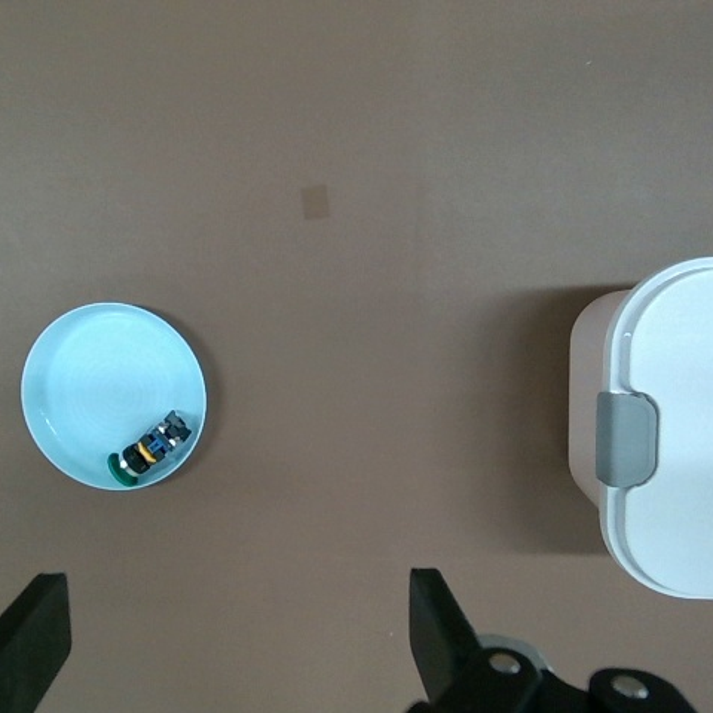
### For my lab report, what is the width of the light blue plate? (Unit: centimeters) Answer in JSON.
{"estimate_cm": 18.7}

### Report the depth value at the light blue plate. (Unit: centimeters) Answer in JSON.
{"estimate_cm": 57.5}

